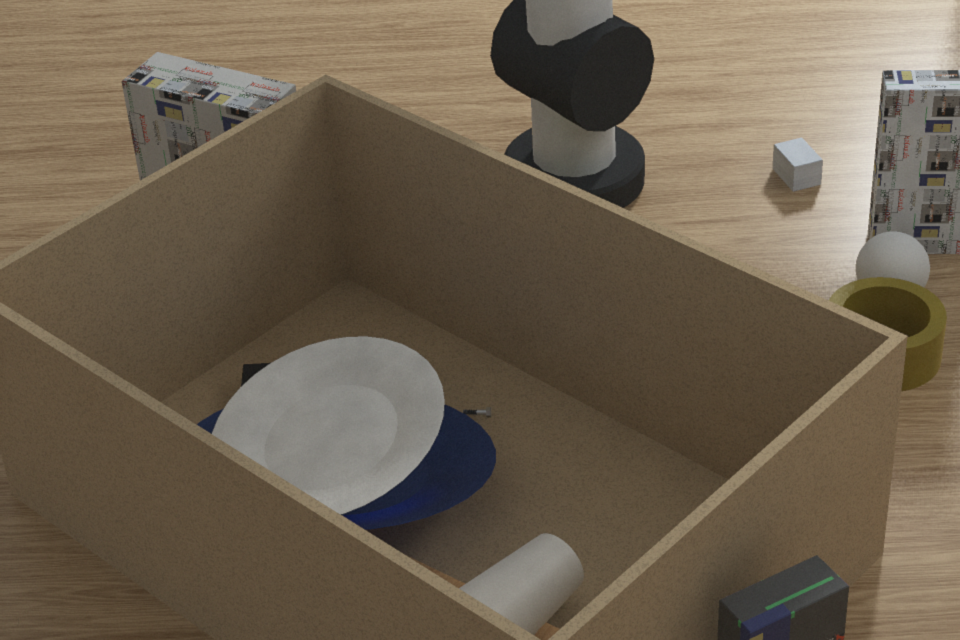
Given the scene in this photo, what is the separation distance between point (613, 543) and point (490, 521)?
0.103 meters

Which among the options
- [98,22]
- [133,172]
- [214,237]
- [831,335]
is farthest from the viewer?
[98,22]

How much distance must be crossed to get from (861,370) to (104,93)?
107.6 centimetres

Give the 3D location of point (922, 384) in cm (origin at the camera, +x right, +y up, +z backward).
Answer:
(38.6, -5.6, -169.1)

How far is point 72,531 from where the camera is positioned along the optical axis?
5.194ft

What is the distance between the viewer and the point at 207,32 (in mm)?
2245

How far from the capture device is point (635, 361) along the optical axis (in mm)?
1611

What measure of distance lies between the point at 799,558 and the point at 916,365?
0.331m

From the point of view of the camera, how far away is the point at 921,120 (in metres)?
1.750

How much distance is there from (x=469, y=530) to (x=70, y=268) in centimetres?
38.7

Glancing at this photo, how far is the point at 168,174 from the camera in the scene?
1614 millimetres

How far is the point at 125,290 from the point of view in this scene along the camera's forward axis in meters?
1.629

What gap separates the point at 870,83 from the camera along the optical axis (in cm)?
208.8

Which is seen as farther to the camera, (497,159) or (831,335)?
(497,159)

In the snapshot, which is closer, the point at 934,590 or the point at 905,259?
the point at 934,590

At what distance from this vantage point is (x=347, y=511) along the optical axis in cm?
145.2

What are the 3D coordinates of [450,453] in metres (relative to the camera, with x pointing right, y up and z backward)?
(-0.024, -0.109, -1.589)
